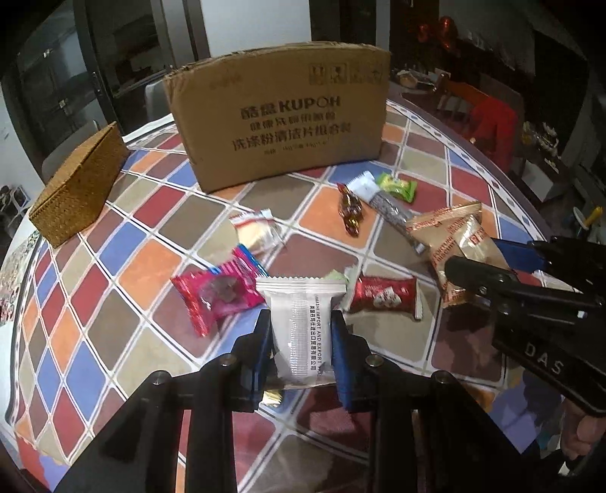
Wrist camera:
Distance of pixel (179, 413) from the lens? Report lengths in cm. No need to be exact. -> Roughly 6 cm.
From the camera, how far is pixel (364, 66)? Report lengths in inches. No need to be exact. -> Roughly 7 in.
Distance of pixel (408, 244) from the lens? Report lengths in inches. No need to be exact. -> Roughly 8 in.
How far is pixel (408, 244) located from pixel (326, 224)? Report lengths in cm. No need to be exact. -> Roughly 8 cm.
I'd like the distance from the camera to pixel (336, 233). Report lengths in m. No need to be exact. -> Roughly 0.22 m.
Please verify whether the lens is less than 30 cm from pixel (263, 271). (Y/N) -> Y.
